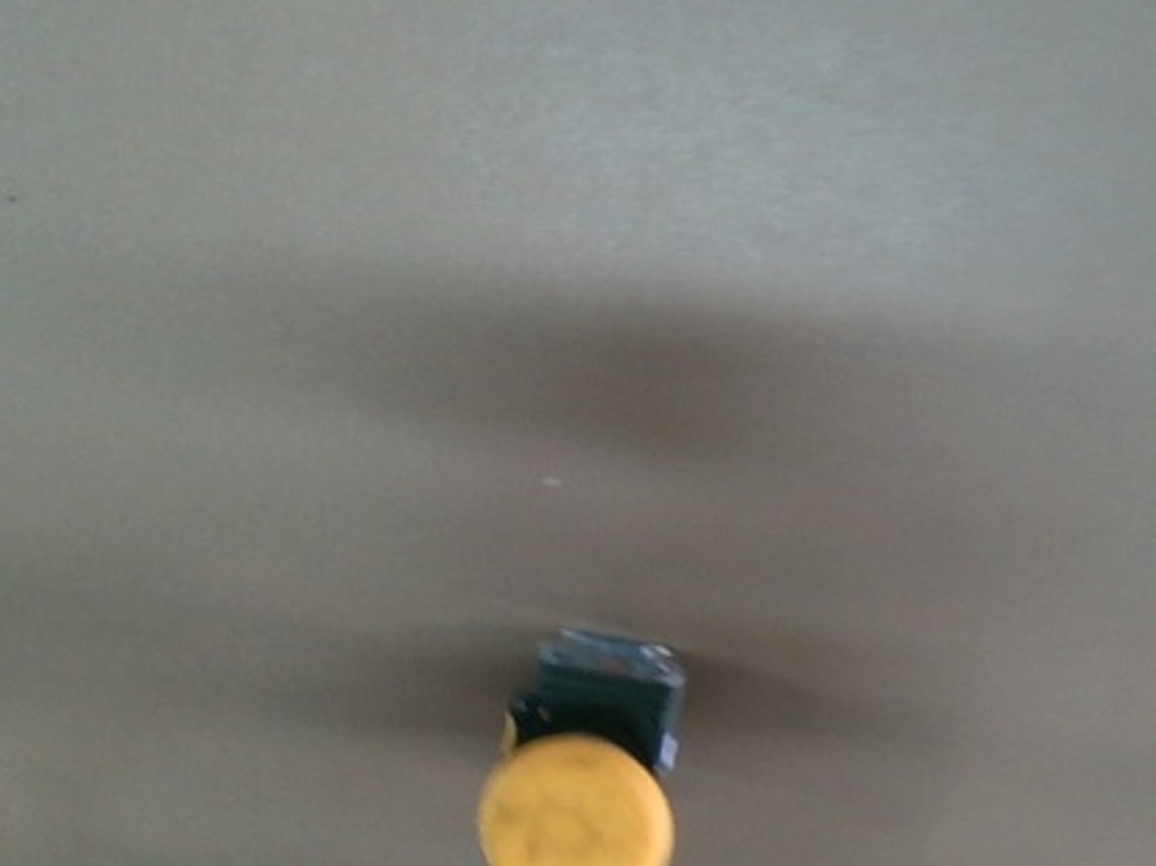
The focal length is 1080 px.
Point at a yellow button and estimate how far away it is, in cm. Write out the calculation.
Location: (576, 822)
Endpoints: (481, 826), (671, 826)
Size in the image = 671 - 481 = 190 px
Physical size ≈ 3.8 cm
Distance = focal length * physical size / size in the image = 1080 * 3.8 / 190 = 21.6 cm
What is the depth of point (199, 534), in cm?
27.9
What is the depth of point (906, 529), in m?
0.280
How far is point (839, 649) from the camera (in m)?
0.288
